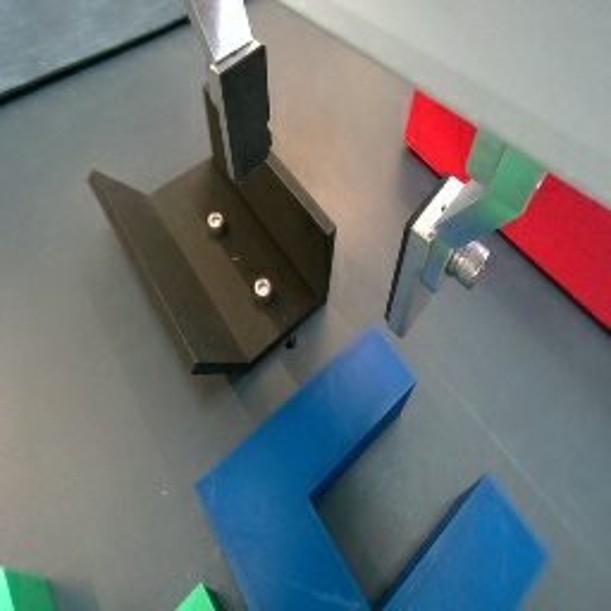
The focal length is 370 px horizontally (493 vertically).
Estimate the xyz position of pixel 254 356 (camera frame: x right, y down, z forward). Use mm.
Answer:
(-24, 21, 200)

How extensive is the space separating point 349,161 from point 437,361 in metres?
0.132

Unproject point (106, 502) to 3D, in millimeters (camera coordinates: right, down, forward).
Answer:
(-91, 70, 173)

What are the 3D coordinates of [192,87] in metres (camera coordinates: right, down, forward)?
(-0.090, -0.138, 0.313)

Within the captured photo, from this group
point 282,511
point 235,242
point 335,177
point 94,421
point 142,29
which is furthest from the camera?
point 142,29

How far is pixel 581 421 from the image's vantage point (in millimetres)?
197

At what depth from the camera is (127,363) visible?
0.669ft

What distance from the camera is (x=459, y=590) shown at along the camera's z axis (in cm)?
13.6

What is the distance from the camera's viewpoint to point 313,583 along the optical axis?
136mm

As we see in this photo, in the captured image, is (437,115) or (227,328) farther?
(437,115)

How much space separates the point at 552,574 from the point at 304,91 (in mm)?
292

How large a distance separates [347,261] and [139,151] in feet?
0.553

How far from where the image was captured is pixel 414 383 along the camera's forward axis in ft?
0.561

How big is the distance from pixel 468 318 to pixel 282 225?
0.119 m

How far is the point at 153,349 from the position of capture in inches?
8.20

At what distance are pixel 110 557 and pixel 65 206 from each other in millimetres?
178

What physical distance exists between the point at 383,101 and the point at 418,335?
0.560 feet

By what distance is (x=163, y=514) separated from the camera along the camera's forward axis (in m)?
0.172

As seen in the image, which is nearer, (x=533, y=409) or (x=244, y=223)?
(x=533, y=409)

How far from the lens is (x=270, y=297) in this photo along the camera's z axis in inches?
8.42

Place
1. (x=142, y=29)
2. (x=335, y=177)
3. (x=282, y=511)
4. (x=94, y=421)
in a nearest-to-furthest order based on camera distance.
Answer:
(x=282, y=511), (x=94, y=421), (x=335, y=177), (x=142, y=29)

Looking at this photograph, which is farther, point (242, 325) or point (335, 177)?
point (335, 177)

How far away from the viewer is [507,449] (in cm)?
18.9
